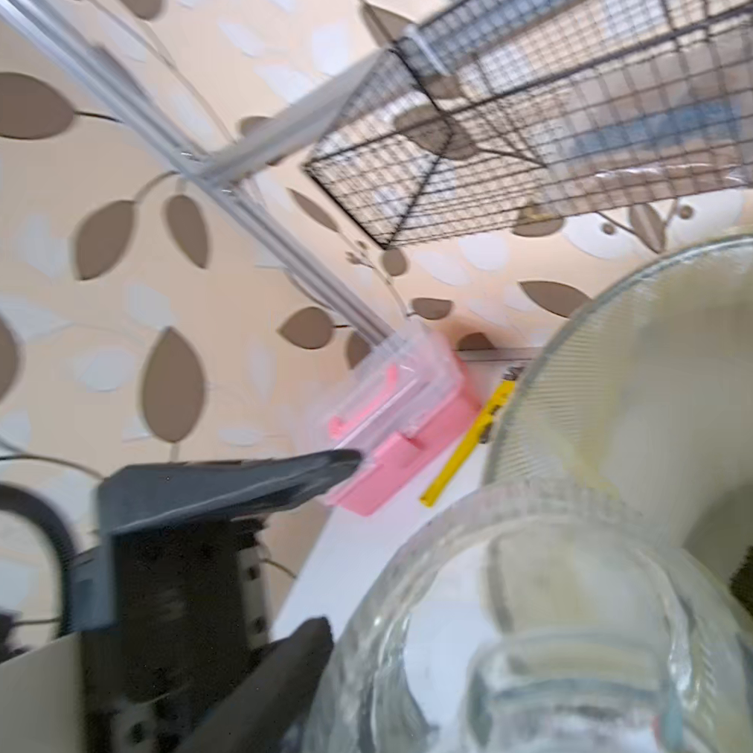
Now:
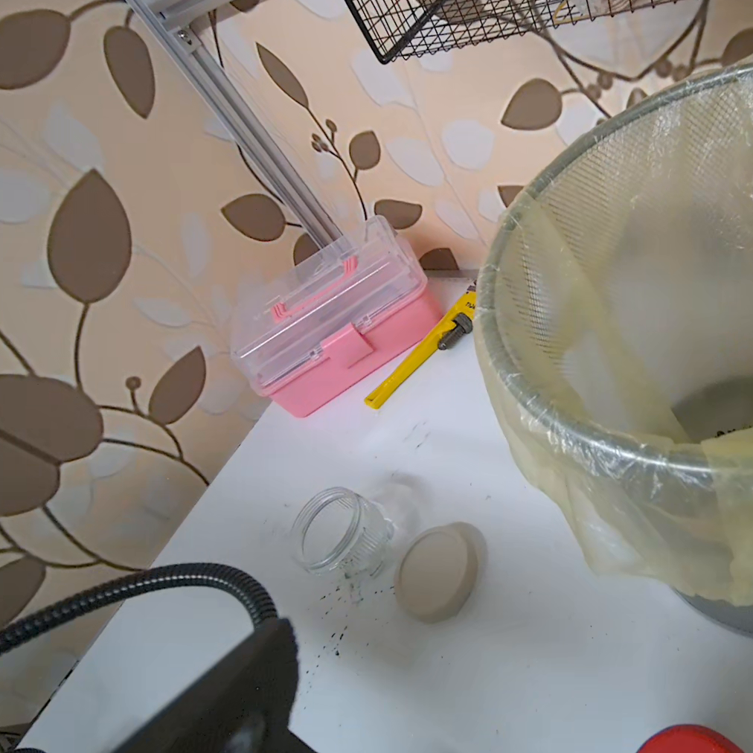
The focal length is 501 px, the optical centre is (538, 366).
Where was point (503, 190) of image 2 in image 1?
[524, 285]
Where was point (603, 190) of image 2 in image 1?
[595, 363]
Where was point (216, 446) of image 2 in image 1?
[297, 545]
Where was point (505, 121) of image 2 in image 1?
[516, 232]
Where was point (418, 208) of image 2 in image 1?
[449, 303]
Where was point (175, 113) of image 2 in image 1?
[228, 256]
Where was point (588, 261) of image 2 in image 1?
[589, 429]
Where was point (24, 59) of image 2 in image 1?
[104, 248]
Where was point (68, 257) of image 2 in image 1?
[156, 407]
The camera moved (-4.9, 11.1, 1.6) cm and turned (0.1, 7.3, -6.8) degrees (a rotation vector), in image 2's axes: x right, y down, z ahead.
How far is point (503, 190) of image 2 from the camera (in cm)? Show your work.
Match in image 1: (524, 285)
Lens distortion: small, but non-square pixels can throw off triangulation
Depth ≈ 67.9 cm
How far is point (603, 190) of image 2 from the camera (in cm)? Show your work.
Match in image 1: (595, 363)
Lens distortion: small, but non-square pixels can throw off triangulation
Depth ≈ 33.6 cm
